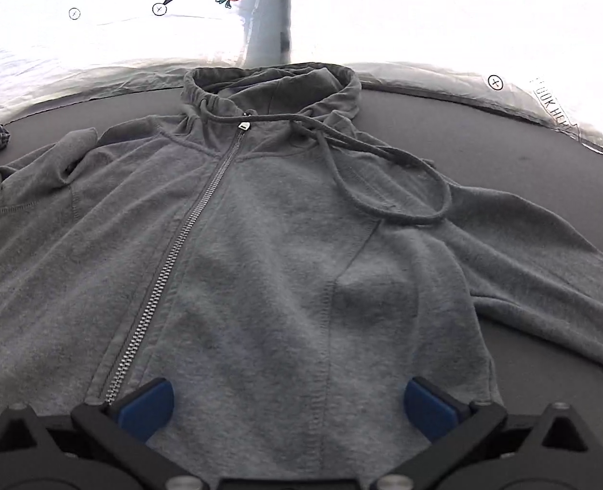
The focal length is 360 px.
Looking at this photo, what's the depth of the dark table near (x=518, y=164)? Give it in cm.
36.9 cm
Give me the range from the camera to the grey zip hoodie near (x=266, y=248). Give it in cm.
20.0 cm
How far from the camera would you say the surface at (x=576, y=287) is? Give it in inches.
8.1 in
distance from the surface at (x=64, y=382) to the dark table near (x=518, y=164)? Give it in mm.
474 mm
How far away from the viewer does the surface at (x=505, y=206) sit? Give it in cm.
24.8 cm
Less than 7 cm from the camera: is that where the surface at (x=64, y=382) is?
No
